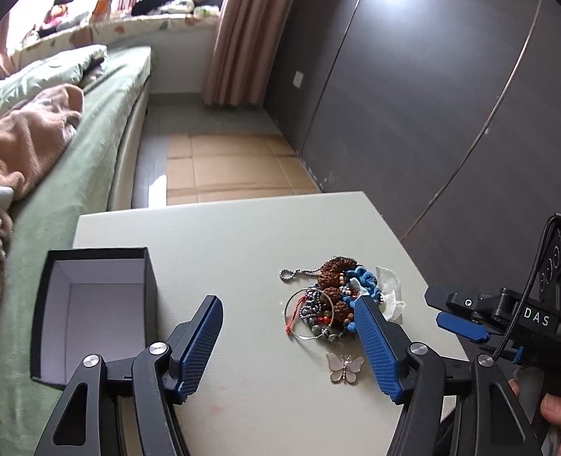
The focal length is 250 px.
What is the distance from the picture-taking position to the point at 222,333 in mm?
208

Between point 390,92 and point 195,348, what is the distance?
0.885 metres

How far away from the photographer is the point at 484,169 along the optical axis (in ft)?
1.482

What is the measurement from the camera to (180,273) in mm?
236

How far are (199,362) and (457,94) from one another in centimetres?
76.4

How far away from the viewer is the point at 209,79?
128.1 cm

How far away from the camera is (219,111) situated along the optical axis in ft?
4.886

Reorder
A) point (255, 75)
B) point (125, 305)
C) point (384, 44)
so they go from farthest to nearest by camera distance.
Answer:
point (255, 75) → point (384, 44) → point (125, 305)

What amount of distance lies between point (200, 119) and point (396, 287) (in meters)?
1.482

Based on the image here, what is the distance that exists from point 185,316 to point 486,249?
66.3 cm

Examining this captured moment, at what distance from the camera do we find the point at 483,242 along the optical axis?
1.553 feet

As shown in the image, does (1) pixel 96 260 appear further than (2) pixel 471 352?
No

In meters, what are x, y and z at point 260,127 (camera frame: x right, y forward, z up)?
(-0.127, 1.458, 0.631)

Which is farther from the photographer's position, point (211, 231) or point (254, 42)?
point (254, 42)

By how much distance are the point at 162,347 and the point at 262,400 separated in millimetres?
149

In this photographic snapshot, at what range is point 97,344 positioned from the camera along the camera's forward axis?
0.519 feet

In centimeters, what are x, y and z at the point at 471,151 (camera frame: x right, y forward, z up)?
(49.1, 47.5, 20.2)

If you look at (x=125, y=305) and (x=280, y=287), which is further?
(x=280, y=287)

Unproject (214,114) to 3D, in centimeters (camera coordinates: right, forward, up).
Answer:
(-42.8, 144.7, 73.5)

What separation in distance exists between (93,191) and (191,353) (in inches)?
15.00

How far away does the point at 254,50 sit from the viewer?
1.255m

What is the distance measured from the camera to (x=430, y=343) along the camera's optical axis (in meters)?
0.239

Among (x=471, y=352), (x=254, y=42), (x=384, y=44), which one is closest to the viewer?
(x=471, y=352)
